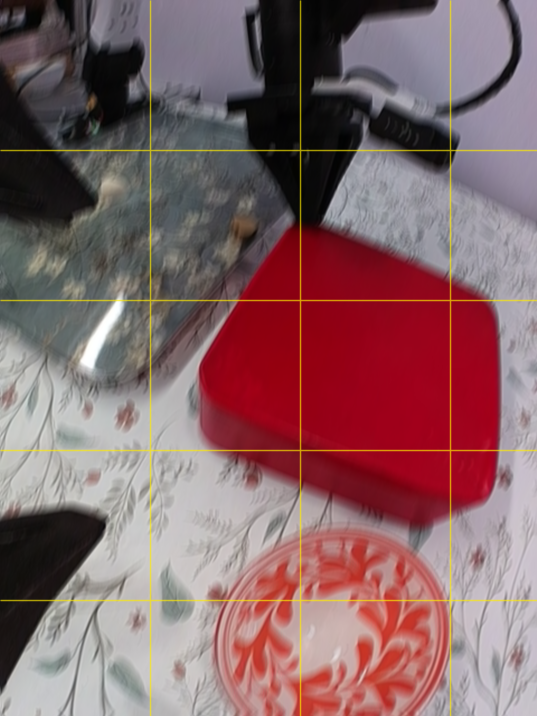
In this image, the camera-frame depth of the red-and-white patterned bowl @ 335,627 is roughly 17.5 centimetres.
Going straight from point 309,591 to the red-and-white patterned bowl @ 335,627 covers 2.7 centimetres.
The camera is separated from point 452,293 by 27.2 centimetres.
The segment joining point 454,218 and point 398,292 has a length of 31.8 centimetres.
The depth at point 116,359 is 26.4 centimetres.
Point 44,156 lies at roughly 6.4 centimetres from the camera.
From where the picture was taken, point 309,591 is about 18.4 centimetres away.
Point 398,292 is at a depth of 26.0 centimetres.
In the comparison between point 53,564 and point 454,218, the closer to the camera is point 53,564.
